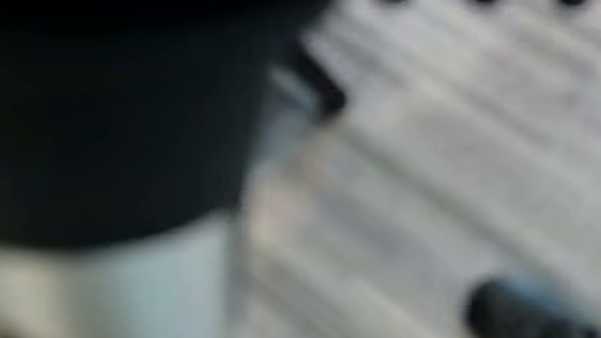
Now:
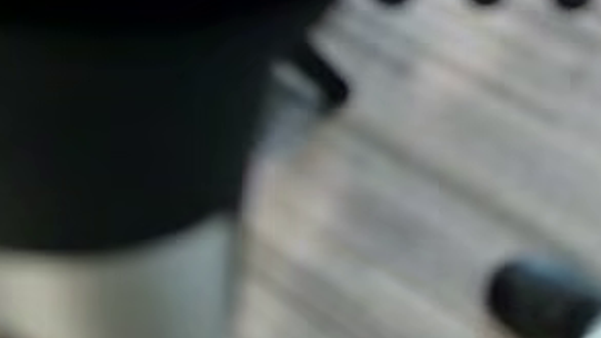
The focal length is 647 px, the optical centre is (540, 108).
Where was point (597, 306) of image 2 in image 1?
[573, 331]
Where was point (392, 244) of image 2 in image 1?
[377, 255]
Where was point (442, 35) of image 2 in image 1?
[438, 50]
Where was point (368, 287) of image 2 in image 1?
[350, 295]
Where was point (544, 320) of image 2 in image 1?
out of view
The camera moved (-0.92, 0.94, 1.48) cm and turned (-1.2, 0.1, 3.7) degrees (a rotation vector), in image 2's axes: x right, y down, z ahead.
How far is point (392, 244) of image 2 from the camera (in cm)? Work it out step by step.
Match in image 1: (377, 255)
Lens distortion: small
Without the rotation = (377, 255) rotated by (1.2, -0.1, -3.7) degrees = (386, 251)
Parallax in y = 251 - 244 = 7 px, too small to triangulate
Estimated depth ~ 57.2 cm
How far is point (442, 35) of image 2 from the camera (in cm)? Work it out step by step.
Match in image 1: (438, 50)
Lens distortion: small
Without the rotation = (438, 50) rotated by (1.2, -0.1, -3.7) degrees = (433, 43)
Parallax in x = 433 - 442 = -9 px, too small to triangulate
Estimated depth ~ 65.5 cm
